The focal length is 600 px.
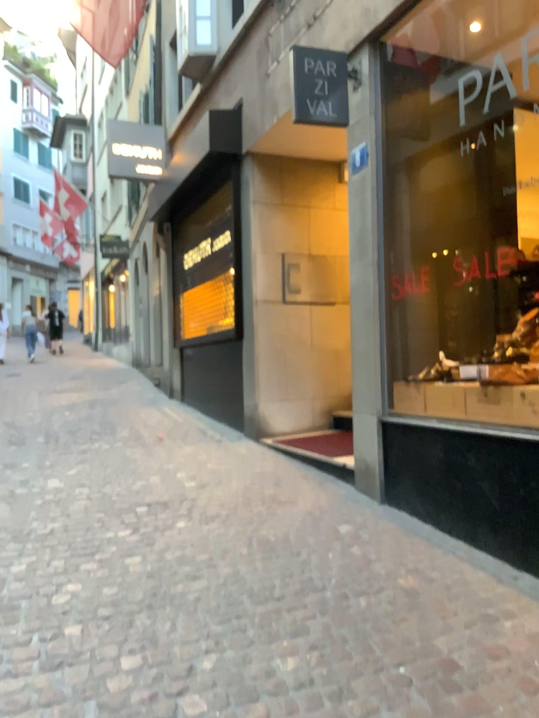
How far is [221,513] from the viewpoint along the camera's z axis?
12.4ft

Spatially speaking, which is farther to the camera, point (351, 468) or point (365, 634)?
point (351, 468)

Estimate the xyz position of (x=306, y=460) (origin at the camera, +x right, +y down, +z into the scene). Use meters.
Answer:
(0.31, 0.89, 4.97)

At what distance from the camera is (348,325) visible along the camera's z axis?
14.1ft

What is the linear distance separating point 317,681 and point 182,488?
235cm

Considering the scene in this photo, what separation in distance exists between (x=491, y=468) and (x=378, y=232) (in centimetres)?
175

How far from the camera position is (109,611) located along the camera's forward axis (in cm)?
256

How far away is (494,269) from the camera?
14.5 feet

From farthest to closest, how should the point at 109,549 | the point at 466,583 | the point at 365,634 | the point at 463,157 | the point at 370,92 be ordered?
1. the point at 463,157
2. the point at 370,92
3. the point at 109,549
4. the point at 466,583
5. the point at 365,634

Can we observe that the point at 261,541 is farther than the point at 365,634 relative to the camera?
Yes

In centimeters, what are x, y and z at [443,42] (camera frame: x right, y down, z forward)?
(121, -213, 416)

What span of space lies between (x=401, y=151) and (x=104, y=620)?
3.39 m

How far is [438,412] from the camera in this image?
11.6ft

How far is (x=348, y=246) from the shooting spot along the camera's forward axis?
4164mm

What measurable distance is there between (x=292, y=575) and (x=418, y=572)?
0.60m

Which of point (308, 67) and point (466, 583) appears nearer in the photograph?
point (466, 583)

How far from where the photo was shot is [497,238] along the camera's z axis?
14.6 ft

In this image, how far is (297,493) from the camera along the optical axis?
4.15 metres

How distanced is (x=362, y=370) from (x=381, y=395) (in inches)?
9.3

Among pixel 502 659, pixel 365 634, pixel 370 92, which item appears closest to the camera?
pixel 502 659

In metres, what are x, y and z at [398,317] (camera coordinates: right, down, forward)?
(0.87, -0.23, 4.05)

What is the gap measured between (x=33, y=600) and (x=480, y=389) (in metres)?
2.47

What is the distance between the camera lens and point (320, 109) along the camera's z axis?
4082 mm
